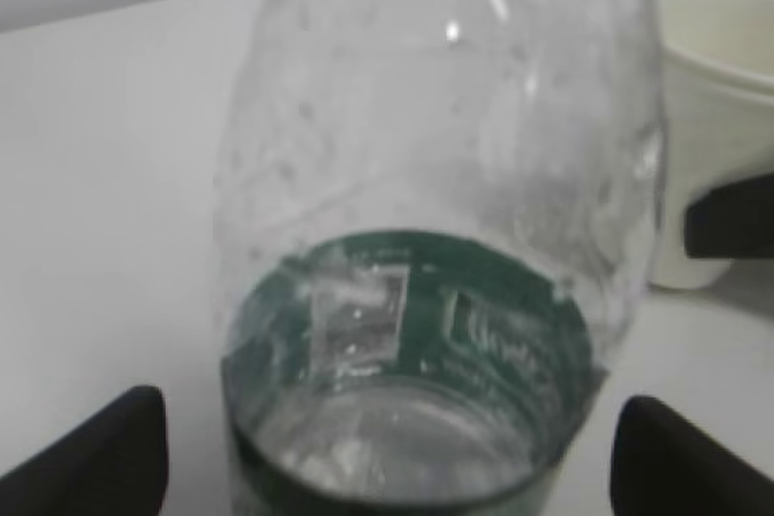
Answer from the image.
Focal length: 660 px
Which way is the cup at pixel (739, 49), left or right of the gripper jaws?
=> Right
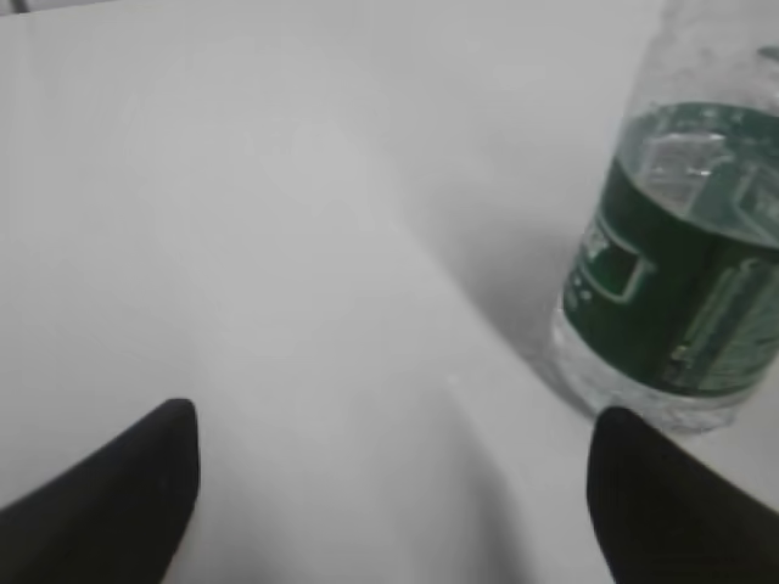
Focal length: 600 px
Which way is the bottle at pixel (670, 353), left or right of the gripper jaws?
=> Right
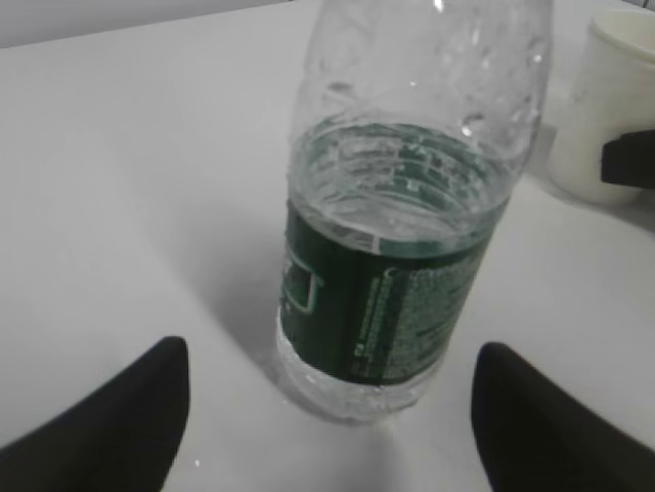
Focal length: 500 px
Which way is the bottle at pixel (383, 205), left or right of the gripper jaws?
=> Right
